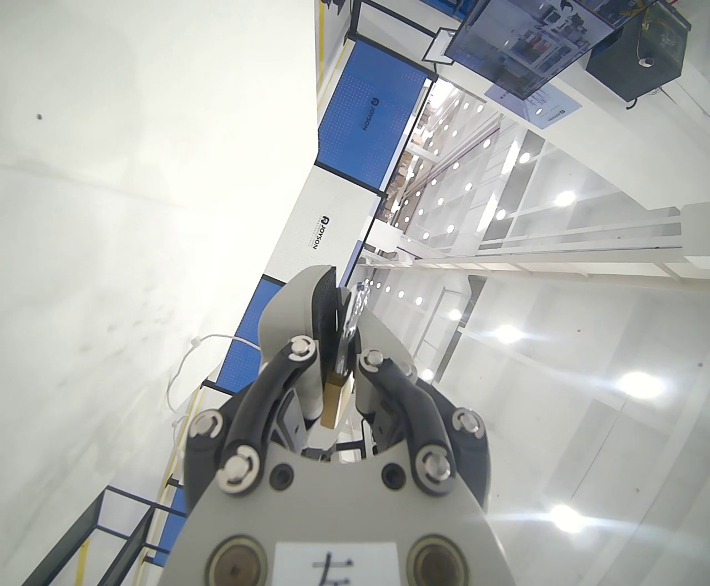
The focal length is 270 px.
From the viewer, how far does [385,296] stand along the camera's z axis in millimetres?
10820

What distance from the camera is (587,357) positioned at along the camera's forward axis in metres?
5.516

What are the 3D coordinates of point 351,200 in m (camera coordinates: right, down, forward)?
(0.082, -1.091, 3.096)

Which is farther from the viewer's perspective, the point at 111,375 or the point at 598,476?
the point at 598,476

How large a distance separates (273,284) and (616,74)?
399.1cm

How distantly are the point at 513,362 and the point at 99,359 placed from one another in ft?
27.697

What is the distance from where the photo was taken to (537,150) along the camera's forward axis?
7.267 metres

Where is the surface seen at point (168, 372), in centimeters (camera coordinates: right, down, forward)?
(-23.1, 10.3, 34.0)

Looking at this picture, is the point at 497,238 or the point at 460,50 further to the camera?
the point at 497,238

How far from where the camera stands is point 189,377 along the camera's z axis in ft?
1.484

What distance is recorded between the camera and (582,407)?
527.7cm

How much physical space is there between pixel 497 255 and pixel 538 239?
3.571 ft

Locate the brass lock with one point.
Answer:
[335,403]

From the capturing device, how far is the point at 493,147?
25.258 ft

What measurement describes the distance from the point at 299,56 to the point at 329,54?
3107 mm

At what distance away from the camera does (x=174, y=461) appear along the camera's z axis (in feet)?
11.942

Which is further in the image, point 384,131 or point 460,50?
point 384,131

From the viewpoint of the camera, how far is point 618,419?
4.614 metres
